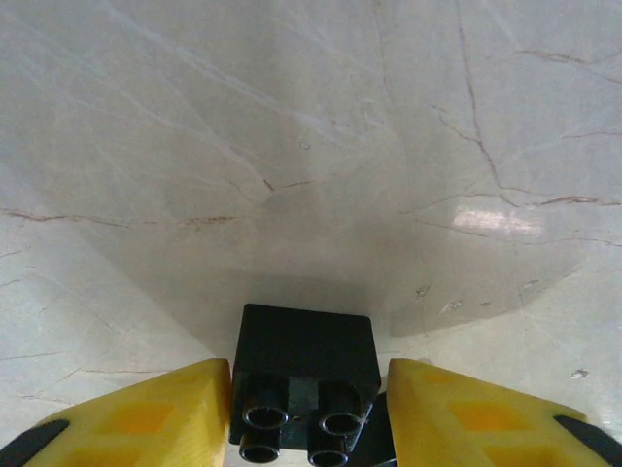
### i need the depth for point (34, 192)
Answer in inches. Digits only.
3

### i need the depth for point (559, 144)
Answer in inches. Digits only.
3

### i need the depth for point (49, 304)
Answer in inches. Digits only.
4

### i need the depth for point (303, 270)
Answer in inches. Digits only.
3

